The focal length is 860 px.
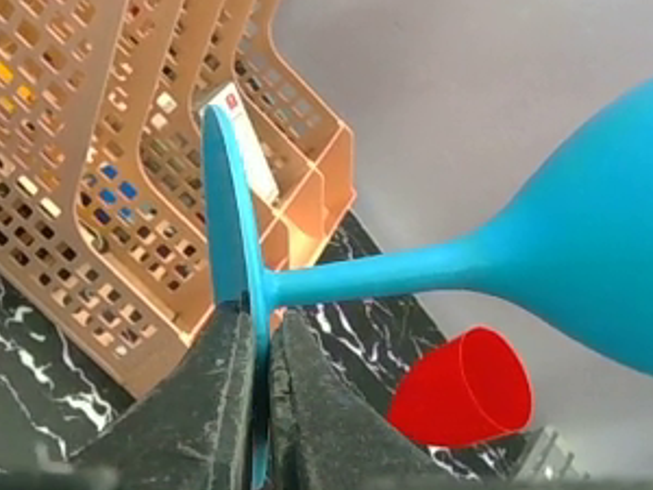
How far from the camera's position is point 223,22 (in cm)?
70.9

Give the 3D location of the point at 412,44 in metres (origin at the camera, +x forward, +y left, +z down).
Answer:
(0.868, -0.086, -0.203)

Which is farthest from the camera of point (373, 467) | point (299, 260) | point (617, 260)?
point (299, 260)

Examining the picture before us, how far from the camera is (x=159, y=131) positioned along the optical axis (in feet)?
2.274

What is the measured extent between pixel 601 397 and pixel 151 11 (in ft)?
2.095

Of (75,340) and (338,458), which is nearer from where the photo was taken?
(338,458)

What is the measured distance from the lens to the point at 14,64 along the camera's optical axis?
0.491 meters

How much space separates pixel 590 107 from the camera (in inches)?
31.95

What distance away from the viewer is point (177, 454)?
0.271 ft

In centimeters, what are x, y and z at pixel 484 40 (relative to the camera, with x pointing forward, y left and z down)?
(83.3, -15.2, -19.9)

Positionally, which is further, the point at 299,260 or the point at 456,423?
the point at 299,260

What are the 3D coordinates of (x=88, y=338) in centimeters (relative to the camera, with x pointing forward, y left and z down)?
(61.6, 17.4, 6.8)

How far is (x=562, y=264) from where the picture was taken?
0.168 m

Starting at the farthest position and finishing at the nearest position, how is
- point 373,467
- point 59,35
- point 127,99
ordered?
point 127,99 → point 59,35 → point 373,467

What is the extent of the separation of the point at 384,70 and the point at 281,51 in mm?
122

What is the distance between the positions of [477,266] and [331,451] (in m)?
0.095

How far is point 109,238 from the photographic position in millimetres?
665

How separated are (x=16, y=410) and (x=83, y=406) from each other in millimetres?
51

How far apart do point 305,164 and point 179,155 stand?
0.390ft

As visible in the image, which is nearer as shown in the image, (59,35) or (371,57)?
(59,35)

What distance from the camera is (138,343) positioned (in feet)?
1.960

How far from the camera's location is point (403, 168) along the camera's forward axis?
3.035 ft

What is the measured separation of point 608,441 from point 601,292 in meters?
0.838
